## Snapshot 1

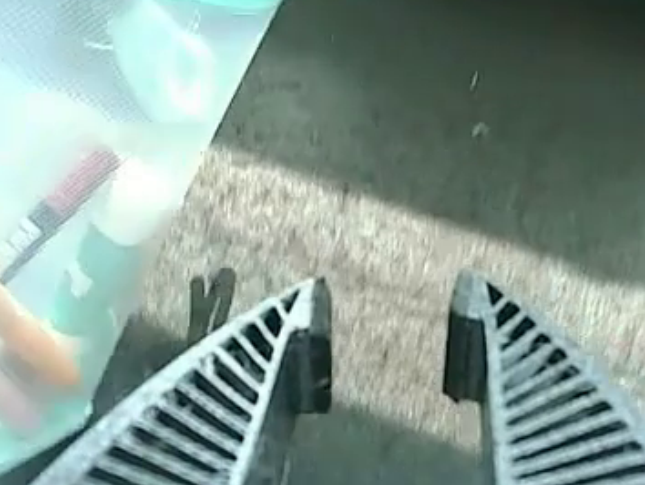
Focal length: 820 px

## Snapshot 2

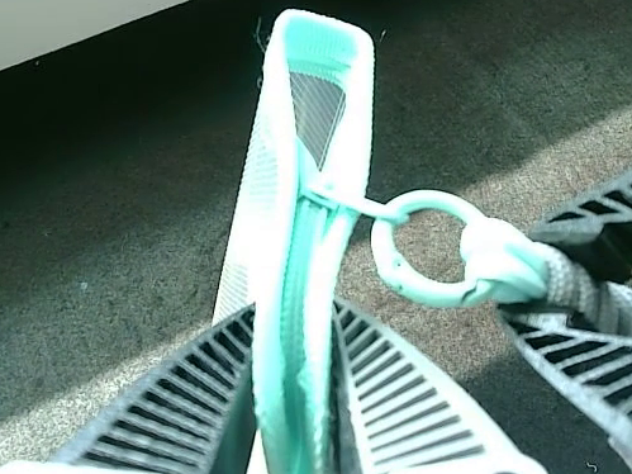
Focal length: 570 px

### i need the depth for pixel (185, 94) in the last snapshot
About 42.5 centimeters.

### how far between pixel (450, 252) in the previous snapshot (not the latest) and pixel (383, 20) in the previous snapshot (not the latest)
About 14.5 centimeters.

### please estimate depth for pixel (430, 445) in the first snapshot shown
About 35.3 centimeters.

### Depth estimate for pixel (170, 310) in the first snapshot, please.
About 37.5 centimeters.

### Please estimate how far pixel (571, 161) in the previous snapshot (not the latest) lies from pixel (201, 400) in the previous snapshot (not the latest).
About 34.1 centimeters.

